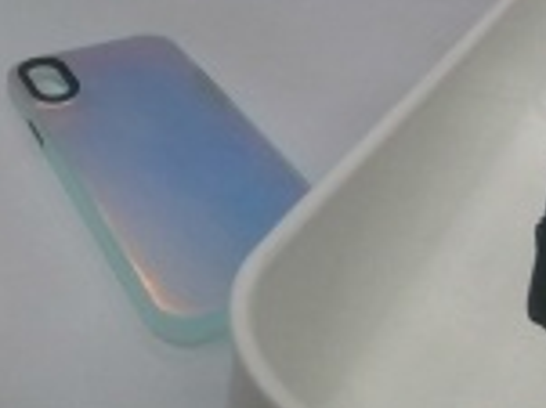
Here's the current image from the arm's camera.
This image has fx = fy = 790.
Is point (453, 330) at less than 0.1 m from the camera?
No
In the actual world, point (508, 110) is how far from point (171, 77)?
Roughly 0.121 m.
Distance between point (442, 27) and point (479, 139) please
~0.150 m
